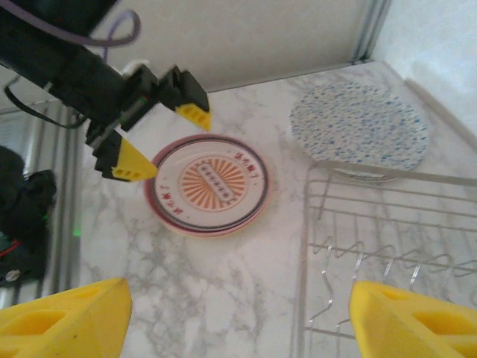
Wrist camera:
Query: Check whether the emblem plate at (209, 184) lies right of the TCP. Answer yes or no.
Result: no
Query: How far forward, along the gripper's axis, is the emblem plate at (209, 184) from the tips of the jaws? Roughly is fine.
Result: roughly 36cm
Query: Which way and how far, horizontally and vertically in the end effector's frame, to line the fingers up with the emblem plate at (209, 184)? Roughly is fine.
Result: left: 5cm; down: 13cm
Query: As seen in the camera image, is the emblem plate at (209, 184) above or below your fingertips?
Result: above
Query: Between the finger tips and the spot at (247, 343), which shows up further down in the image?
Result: the spot at (247, 343)
